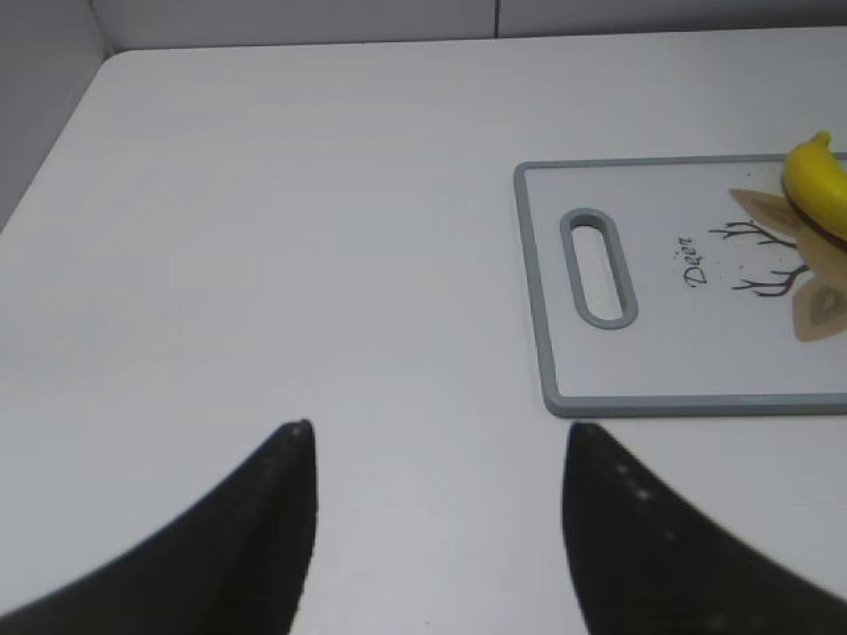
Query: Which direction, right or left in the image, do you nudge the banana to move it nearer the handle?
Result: Left
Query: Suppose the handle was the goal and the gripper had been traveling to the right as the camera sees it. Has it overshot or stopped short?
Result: Stopped short
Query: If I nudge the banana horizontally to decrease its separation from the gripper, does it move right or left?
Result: Left
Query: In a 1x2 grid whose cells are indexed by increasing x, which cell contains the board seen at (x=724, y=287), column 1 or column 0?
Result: Column 1
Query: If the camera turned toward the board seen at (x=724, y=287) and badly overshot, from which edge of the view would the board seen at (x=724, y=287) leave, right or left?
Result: Left
